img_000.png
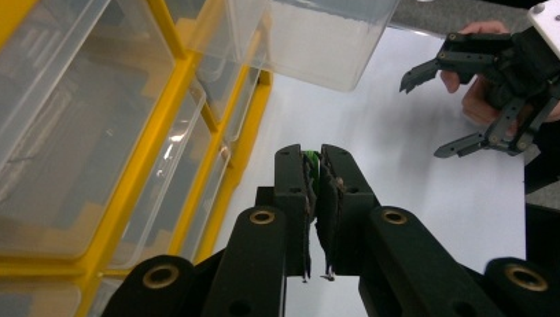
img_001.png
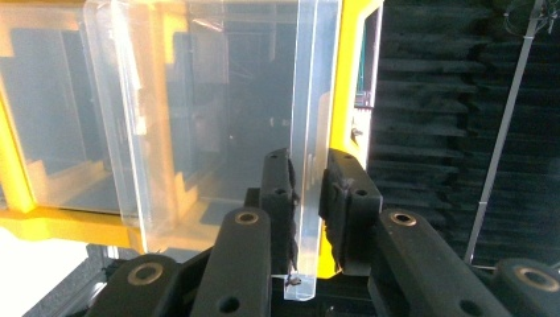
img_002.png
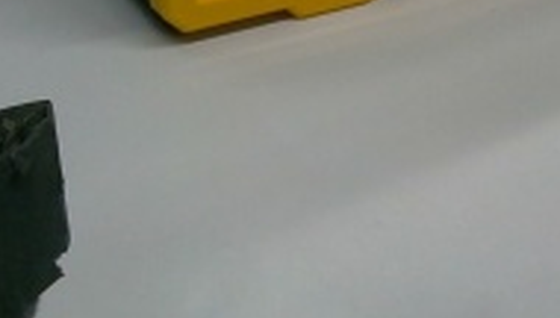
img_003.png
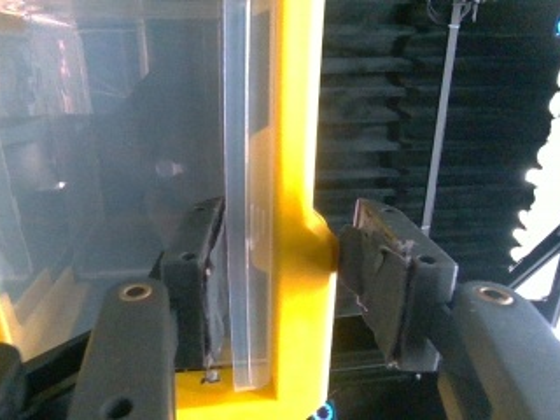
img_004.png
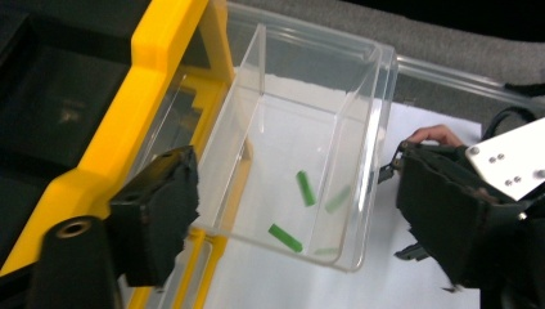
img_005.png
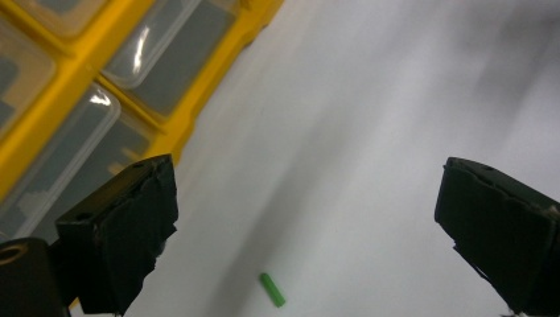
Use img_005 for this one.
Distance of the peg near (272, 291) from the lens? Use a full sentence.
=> The peg near (272, 291) lies at roughly 0.204 m from the camera.
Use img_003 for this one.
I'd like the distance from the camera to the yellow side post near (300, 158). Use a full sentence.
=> The camera sees the yellow side post near (300, 158) at a depth of 0.080 m.
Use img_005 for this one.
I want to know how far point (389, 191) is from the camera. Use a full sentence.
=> Point (389, 191) sits 0.223 m from the camera.
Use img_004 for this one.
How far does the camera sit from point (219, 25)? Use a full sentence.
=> Along the camera's viewing axis, point (219, 25) is 0.173 m out.
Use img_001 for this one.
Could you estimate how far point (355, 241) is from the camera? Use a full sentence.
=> The camera depth at point (355, 241) is 0.079 m.
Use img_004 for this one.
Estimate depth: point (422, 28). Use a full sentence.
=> Point (422, 28) lies at roughly 1.329 m from the camera.
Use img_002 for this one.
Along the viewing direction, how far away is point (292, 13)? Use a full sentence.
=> Point (292, 13) sits 0.341 m from the camera.
